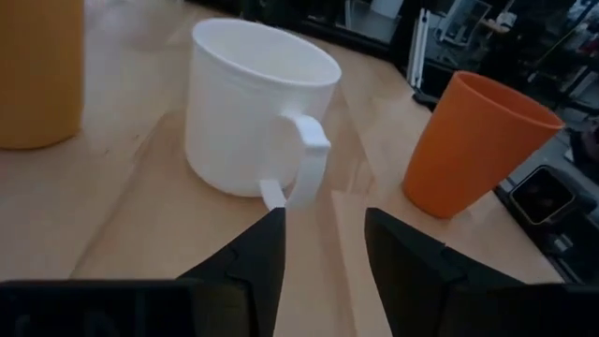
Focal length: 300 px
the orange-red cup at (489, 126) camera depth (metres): 0.195
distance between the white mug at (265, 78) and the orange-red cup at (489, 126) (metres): 0.150
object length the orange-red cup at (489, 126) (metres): 0.115
